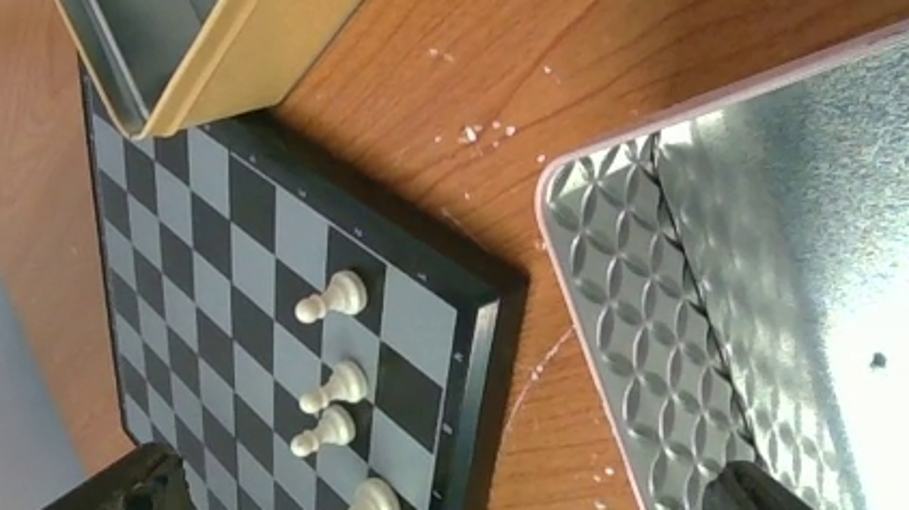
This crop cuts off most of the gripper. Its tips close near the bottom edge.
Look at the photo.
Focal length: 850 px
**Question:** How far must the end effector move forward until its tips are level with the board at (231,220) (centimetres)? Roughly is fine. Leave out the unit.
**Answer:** 24

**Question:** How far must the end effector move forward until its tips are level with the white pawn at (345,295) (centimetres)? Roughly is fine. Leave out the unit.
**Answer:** 17

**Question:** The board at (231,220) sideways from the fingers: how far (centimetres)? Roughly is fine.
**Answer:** 9 to the left

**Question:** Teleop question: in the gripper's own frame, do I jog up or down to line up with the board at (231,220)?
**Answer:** down

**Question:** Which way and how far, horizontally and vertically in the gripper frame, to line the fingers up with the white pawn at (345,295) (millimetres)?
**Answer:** 37 to the left, 91 down

